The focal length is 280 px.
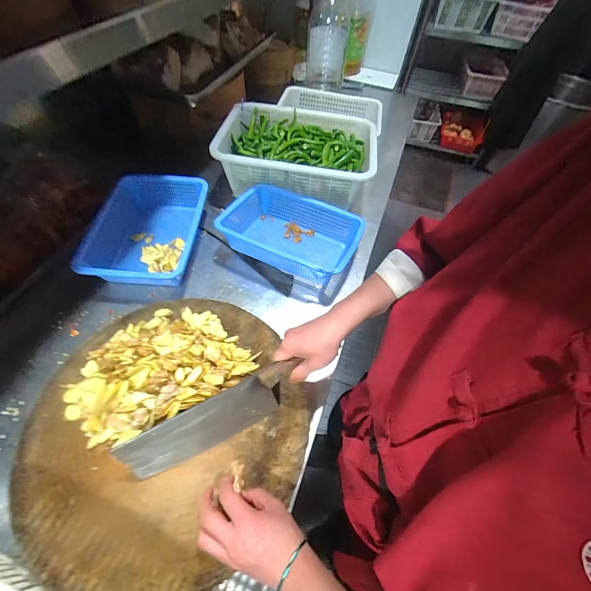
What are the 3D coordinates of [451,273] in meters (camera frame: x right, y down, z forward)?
(0.162, -0.023, 0.290)

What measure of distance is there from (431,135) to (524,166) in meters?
2.558

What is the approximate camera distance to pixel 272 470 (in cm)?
40.4

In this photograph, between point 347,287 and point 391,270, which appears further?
point 347,287

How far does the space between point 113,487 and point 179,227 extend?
1.892 ft

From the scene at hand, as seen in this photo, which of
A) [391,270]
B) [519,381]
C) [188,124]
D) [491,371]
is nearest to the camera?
[519,381]

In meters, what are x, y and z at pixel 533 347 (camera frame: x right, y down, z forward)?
(0.154, 0.033, 0.181)

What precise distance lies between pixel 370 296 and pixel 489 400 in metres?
0.206

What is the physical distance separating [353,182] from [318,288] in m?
0.277

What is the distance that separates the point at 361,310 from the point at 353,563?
323 mm

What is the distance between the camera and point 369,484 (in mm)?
328

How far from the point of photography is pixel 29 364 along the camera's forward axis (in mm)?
522

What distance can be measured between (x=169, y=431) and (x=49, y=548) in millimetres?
186

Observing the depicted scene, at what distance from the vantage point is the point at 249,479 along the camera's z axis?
1.310 ft

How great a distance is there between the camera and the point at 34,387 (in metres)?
0.503

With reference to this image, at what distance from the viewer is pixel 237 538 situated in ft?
1.013

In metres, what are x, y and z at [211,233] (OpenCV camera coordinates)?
(-0.219, -0.162, 0.732)

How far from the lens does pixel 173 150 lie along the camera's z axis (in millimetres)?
1065

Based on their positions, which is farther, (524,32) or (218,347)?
(524,32)

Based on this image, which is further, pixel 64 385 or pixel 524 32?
pixel 524 32

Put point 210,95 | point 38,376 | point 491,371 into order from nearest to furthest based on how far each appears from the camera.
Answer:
point 491,371 → point 38,376 → point 210,95

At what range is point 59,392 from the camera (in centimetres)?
44.0

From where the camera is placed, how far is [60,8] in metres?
0.538
